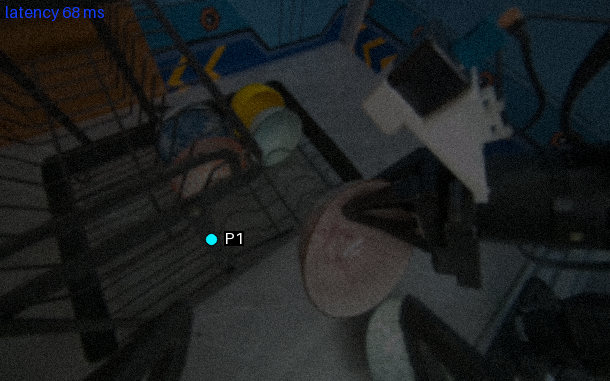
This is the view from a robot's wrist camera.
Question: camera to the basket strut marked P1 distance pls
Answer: 173 mm

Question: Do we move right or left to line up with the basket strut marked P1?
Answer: left

